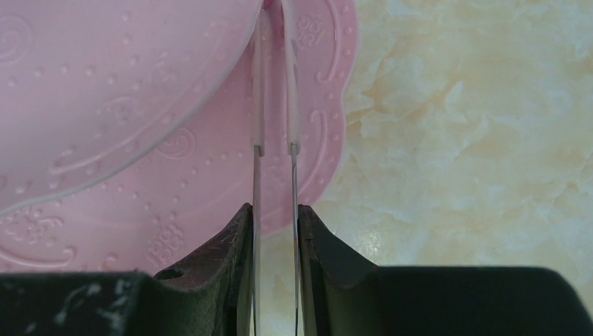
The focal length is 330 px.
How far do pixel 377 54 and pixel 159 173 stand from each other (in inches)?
5.87

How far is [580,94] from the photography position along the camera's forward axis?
20.0cm

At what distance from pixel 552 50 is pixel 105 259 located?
293mm

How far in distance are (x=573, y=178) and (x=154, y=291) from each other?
0.777 ft

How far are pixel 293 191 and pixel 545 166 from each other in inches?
5.91

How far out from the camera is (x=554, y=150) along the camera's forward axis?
195mm

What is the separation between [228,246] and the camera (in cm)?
9.4

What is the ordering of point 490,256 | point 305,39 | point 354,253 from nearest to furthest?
point 354,253, point 305,39, point 490,256

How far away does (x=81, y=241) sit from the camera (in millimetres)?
180

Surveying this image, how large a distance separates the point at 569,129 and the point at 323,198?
15.3cm

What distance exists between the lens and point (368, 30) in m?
0.205

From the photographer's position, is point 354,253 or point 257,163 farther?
point 257,163

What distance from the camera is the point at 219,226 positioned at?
0.184 metres

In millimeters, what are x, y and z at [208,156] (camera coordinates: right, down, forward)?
(-50, -7, 186)

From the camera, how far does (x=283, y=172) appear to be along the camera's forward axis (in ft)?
0.573

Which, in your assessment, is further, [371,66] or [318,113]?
[371,66]

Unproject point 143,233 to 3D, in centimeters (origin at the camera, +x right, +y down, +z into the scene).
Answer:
(-8.7, 3.7, 18.3)

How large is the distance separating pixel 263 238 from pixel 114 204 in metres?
0.088

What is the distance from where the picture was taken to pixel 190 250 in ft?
0.597

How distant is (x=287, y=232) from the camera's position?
19.0cm

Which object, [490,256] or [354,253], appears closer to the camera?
[354,253]

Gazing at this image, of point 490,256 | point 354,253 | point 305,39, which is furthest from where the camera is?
point 490,256

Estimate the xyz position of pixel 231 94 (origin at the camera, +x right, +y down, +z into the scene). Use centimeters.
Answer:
(-3.5, -3.9, 17.4)
